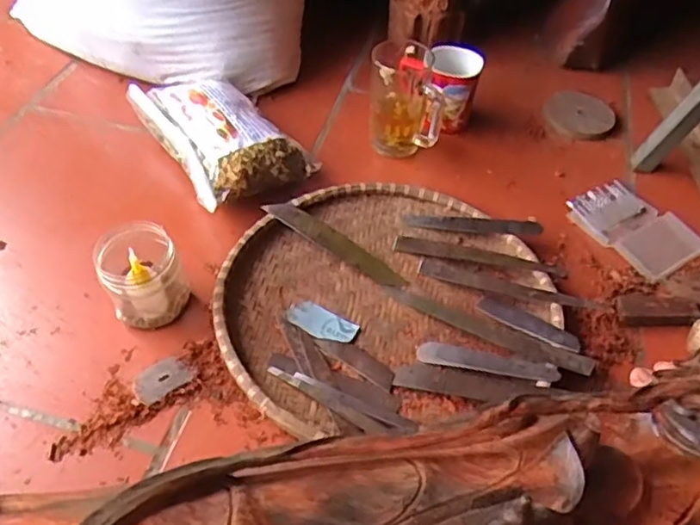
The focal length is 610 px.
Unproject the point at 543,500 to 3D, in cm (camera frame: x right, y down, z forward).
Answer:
(8.4, 10.3, 26.5)

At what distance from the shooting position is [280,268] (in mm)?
665

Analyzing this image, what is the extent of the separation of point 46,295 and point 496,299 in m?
0.471

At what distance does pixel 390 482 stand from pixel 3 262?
0.575 meters

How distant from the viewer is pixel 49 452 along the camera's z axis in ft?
1.729

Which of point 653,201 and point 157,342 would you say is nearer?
point 157,342

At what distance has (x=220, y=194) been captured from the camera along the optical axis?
26.96 inches

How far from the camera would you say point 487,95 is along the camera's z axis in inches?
37.07

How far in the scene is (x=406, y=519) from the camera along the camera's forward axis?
0.787ft

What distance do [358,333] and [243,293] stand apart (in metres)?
0.126

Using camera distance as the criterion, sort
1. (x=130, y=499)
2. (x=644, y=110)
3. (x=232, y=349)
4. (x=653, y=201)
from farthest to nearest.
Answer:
(x=644, y=110) > (x=653, y=201) > (x=232, y=349) > (x=130, y=499)

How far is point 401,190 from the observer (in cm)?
73.6

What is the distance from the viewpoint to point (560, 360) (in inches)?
22.60

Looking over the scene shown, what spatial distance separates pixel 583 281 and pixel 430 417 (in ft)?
0.801

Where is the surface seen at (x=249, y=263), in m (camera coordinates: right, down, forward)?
(-0.108, 0.001, 0.659)

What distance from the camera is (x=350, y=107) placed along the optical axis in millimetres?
882

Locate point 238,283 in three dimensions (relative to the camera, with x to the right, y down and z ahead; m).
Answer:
(-0.115, 0.022, 0.634)

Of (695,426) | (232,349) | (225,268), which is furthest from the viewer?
(225,268)

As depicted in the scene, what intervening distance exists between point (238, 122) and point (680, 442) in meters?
0.590

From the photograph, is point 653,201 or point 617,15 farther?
point 617,15

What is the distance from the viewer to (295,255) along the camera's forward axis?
0.678 m

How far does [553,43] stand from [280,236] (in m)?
0.655

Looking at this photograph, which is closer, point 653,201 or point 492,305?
point 492,305
